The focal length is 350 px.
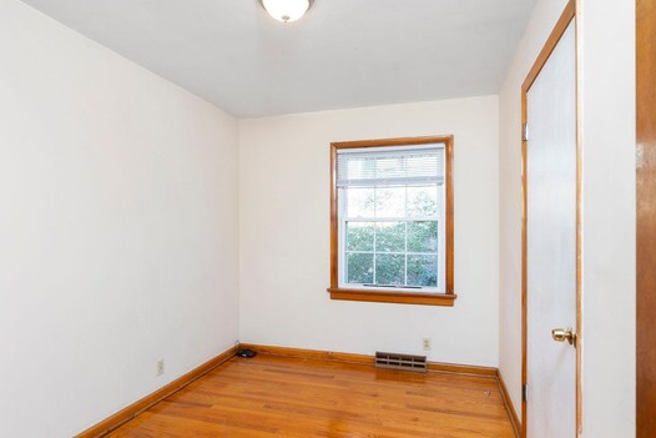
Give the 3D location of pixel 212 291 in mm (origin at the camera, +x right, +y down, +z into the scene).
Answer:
(-1100, 697, 3376)

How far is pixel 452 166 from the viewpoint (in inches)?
127

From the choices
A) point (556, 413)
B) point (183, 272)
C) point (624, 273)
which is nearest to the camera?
point (624, 273)

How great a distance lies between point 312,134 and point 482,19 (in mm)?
1911

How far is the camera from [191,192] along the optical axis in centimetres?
313

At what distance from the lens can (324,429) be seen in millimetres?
2242

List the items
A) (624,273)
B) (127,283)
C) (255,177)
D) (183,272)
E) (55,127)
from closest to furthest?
(624,273)
(55,127)
(127,283)
(183,272)
(255,177)

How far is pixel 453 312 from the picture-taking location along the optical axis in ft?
10.4

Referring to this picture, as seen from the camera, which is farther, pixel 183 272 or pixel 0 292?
pixel 183 272

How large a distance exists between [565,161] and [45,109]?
2599 millimetres

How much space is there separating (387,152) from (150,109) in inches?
81.0

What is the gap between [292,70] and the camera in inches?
106

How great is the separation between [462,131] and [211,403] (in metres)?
3.07

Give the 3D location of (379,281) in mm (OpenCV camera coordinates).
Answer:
(514, 624, 3480)

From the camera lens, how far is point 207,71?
2740 millimetres

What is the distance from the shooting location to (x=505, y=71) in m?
2.70

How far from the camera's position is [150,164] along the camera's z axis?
2709 mm

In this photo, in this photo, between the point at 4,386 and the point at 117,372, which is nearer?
the point at 4,386

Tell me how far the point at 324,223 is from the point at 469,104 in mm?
1722

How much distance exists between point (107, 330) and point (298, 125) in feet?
8.03

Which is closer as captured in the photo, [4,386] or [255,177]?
[4,386]

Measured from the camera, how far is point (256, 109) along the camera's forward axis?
140 inches

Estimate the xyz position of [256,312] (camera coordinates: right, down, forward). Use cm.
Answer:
(-76, 100, 375)
